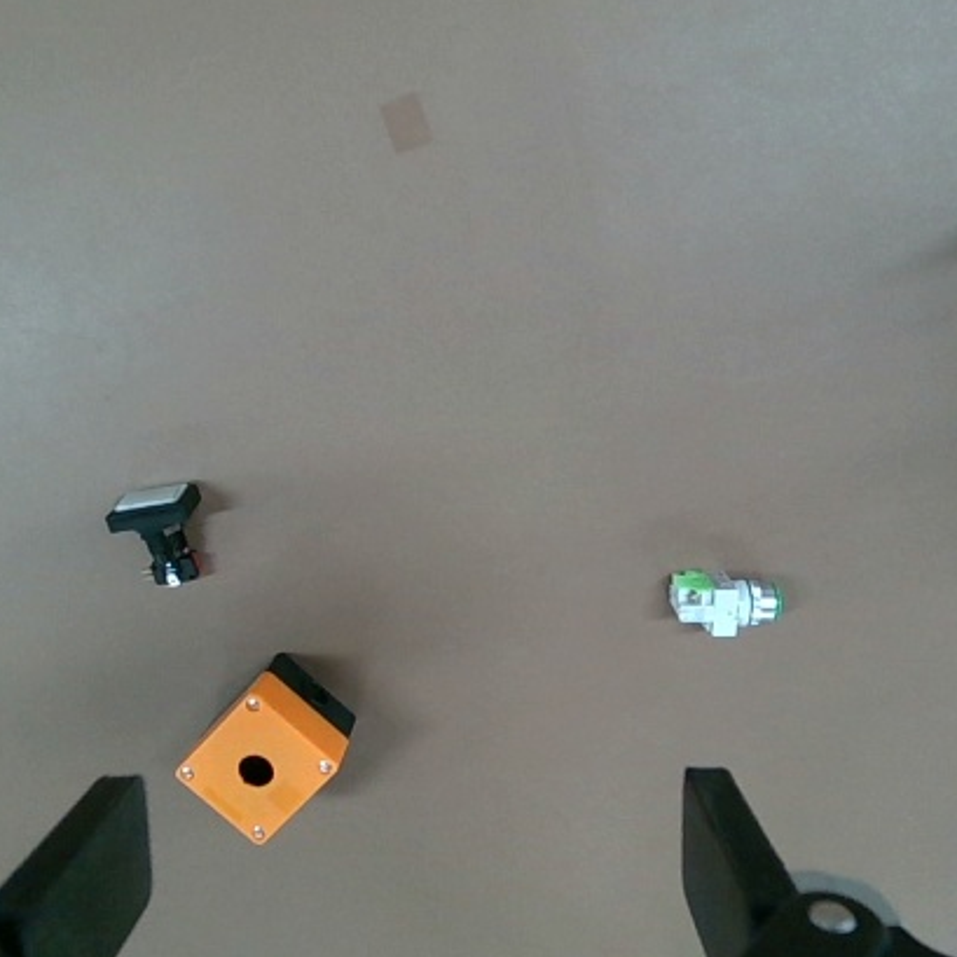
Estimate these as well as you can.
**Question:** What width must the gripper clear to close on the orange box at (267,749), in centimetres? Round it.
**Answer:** ~9 centimetres

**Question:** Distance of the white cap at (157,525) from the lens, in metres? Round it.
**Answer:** ~0.55 metres

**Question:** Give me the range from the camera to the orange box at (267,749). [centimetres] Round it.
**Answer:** ~54 centimetres

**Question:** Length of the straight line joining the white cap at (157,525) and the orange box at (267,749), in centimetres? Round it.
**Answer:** ~15 centimetres

